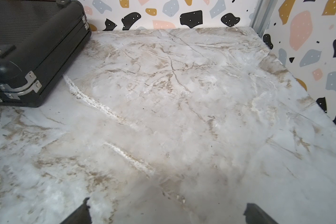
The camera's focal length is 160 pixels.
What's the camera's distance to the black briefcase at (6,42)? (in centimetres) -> Approximately 19.9 cm.
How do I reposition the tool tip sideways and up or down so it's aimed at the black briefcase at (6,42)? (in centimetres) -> Left 20.6 cm, up 8.2 cm.
